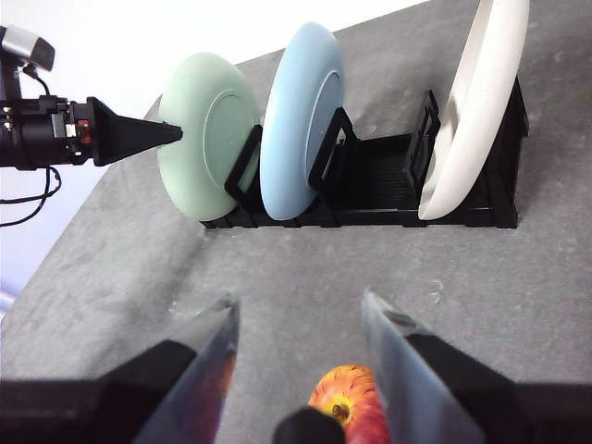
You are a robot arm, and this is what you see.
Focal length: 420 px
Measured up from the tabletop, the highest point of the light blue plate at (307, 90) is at 0.183 m.
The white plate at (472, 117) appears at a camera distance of 0.252 m.
